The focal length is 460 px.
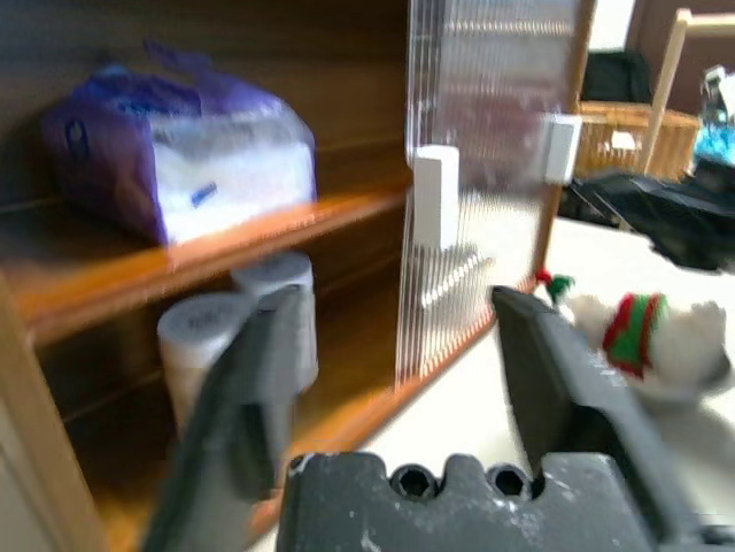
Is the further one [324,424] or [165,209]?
[324,424]

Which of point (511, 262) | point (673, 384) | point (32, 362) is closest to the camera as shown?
point (32, 362)

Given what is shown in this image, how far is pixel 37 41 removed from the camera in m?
0.250

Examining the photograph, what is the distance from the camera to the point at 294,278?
289 millimetres

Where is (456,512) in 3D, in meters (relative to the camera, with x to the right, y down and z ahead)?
(0.012, 0.030, 0.058)

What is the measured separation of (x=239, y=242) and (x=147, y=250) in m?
0.039

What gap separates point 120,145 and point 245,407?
165mm

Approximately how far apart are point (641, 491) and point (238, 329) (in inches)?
2.98

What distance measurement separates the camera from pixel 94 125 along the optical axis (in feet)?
0.688

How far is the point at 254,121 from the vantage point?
0.669 feet

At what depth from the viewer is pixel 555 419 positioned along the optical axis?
78mm

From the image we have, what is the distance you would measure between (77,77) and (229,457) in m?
0.289

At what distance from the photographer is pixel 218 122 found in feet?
0.629

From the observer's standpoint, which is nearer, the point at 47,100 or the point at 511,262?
the point at 47,100

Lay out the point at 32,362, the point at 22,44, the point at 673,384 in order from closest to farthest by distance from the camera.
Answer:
the point at 32,362 < the point at 22,44 < the point at 673,384

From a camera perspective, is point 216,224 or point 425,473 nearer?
point 425,473

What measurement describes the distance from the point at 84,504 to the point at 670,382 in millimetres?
362

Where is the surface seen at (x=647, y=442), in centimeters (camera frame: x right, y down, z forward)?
(4.4, 2.6, 7.0)

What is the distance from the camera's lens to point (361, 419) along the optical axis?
29.4 centimetres

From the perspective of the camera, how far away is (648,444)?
2.75 inches

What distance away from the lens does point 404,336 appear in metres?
0.320

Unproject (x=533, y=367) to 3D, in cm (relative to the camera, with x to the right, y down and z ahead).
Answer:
(3.3, 1.7, 8.8)

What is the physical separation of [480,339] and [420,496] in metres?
0.340
